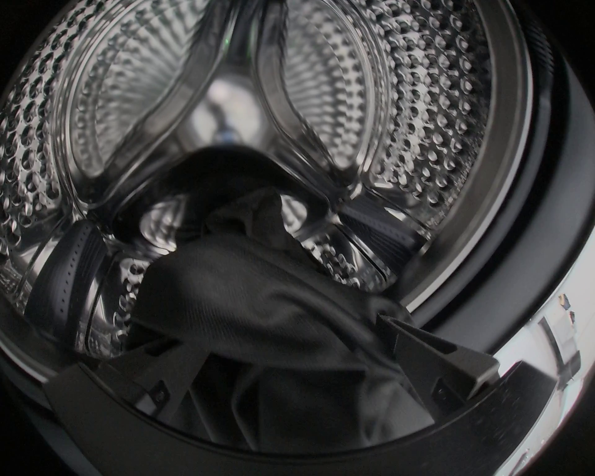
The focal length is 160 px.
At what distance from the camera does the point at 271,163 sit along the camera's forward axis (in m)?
0.198

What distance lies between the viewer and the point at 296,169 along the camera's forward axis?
226 mm

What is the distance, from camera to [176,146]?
137 millimetres

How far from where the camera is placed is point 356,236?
271 millimetres

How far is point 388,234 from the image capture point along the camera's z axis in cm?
20.4

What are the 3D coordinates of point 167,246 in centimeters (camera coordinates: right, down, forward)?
(-19.8, 1.3, 20.5)

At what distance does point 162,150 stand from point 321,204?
25.7 cm

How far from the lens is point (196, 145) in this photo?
146 mm

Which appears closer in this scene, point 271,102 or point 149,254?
point 271,102

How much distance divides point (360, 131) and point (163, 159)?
28.9 cm

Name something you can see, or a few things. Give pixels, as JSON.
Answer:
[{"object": "drum", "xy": [396, 124]}, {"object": "garment", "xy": [248, 298]}]

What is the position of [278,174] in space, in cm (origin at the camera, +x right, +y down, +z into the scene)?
(-2.7, -8.8, 21.5)

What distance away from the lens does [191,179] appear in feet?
0.548

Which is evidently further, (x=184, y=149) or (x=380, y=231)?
(x=380, y=231)

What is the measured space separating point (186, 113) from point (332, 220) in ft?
0.929

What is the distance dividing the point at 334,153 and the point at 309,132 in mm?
65

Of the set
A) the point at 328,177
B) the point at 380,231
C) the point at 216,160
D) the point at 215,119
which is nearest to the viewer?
the point at 215,119

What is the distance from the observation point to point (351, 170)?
0.278 metres
